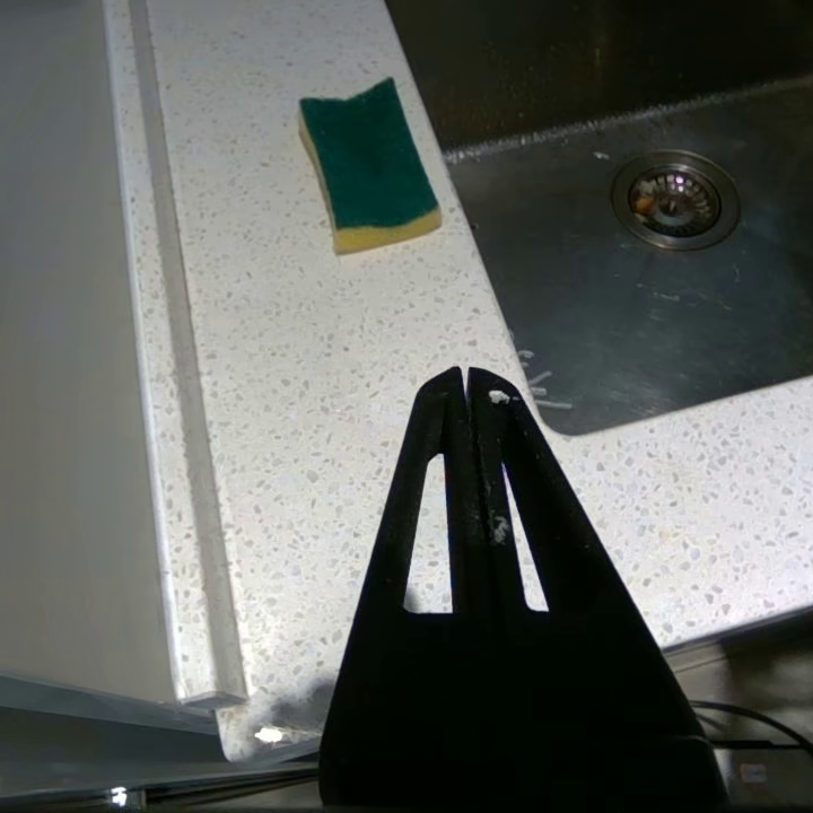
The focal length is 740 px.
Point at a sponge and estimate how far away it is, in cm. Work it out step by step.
Position in the image: (353, 128)
Edges: (320, 179), (415, 151)
Apparent size = √((415 - 320)² + (179 - 151)²) = 99 px
Physical size ≈ 5.5 cm
Depth = focal length × physical size / apparent size = 740 × 5.5 / 99 = 41.1 cm
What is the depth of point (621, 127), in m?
0.749
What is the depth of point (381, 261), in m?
0.388
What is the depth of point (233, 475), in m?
0.340
